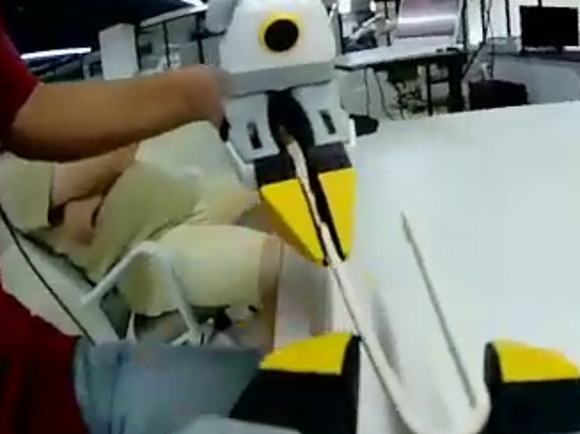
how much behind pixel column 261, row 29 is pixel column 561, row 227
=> Close to 3.3 cm.
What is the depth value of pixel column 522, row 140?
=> About 43.5 cm from the camera.
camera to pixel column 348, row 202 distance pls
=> It's 18.7 cm away.
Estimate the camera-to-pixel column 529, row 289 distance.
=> 18.9 cm from the camera.
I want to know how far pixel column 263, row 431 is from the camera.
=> Roughly 6.5 cm.
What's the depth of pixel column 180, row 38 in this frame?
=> I'd estimate 556.2 cm.
